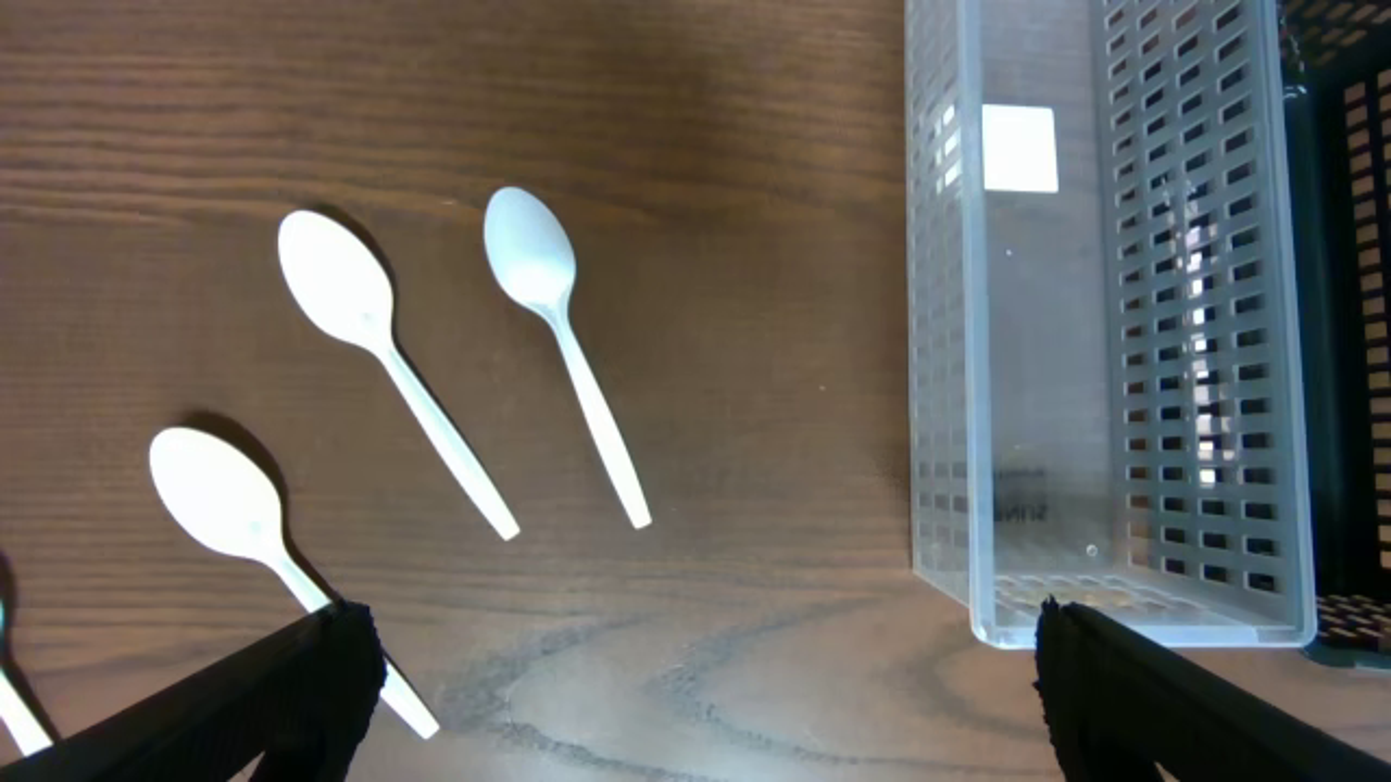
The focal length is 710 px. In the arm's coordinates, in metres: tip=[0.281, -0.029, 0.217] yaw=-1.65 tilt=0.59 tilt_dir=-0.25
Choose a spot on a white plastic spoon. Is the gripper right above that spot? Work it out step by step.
White plastic spoon: pixel (340, 285)
Where the gripper would land: (640, 529)
Error right in the image ≈ -0.134 m
Error up in the image ≈ 0.105 m
Image right, in the arm's axes = (cos(yaw), sin(yaw)) = (cos(-1.65), sin(-1.65)) = (-0.079, -0.997)
Image up, in the arm's axes = (-sin(yaw), cos(yaw)) = (0.997, -0.079)
Move = error right × image right + error up × image up = -0.134 × (-0.079, -0.997) + 0.105 × (0.997, -0.079) = (0.115, 0.125) m
Target = tip + move = (0.281, -0.029) + (0.115, 0.125) = (0.396, 0.096) m
Length of the move = √(0.115² + 0.125²) = 0.170 m
Lined up (within 0.02 m)? 0.170 ≥ 0.02, so no
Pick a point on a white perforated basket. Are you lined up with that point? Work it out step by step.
White perforated basket: pixel (1113, 487)
Where the gripper would land: (640, 529)
Error right in the image ≈ 0.229 m
Error up in the image ≈ 0.020 m
Image right, in the arm's axes = (cos(yaw), sin(yaw)) = (cos(-1.65), sin(-1.65)) = (-0.079, -0.997)
Image up, in the arm's axes = (-sin(yaw), cos(yaw)) = (0.997, -0.079)
Move = error right × image right + error up × image up = 0.229 × (-0.079, -0.997) + 0.020 × (0.997, -0.079) = (0.002, -0.230) m
Target = tip + move = (0.281, -0.029) + (0.002, -0.230) = (0.283, -0.259) m
Length of the move = √(0.002² + (-0.230)²) = 0.230 m
Lined up (within 0.02 m)? 0.230 ≥ 0.02, so no
